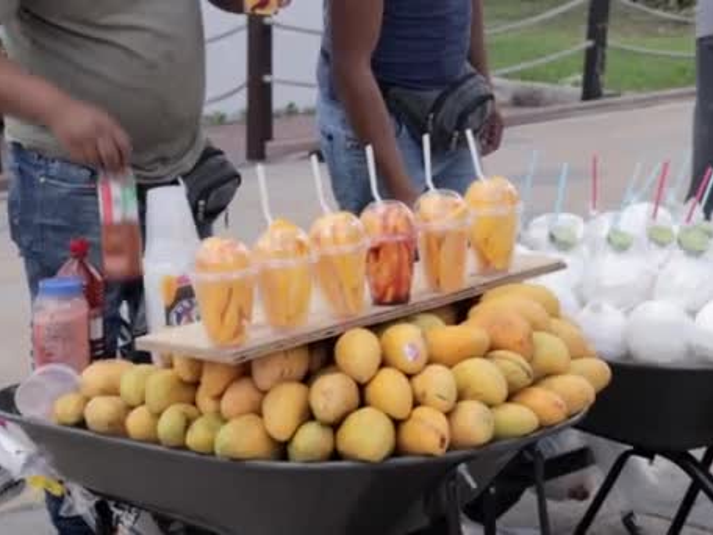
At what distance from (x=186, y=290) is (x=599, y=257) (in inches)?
37.2

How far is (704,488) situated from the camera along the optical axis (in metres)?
3.02

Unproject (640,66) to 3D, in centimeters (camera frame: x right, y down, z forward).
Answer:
(283, -200, 1455)

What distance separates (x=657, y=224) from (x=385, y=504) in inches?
45.9

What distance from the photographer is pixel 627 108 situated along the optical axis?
11.9 meters

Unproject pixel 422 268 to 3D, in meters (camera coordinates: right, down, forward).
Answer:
(0.12, 0.00, 2.54)

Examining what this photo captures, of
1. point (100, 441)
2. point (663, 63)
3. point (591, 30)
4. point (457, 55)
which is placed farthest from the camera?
point (663, 63)

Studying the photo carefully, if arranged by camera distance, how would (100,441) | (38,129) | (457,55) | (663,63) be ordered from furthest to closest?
(663,63)
(457,55)
(38,129)
(100,441)

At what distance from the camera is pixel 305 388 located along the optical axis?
2253 millimetres

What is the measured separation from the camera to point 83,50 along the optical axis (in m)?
2.82

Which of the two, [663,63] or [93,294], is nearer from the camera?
[93,294]

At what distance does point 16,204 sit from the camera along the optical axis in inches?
116

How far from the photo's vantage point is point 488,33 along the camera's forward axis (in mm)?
12779

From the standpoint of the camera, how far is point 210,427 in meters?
2.23

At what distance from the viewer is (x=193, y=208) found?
3.01 metres

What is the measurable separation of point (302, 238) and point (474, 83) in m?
1.30

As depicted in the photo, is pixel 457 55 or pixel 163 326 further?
pixel 457 55

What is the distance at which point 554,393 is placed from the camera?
7.79ft

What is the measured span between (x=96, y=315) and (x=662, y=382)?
3.59 feet

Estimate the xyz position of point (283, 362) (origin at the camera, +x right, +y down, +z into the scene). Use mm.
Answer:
(-111, 145, 2256)

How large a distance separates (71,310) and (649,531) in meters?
1.89

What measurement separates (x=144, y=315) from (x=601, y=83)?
9.76 metres

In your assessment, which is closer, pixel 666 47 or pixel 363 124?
pixel 363 124
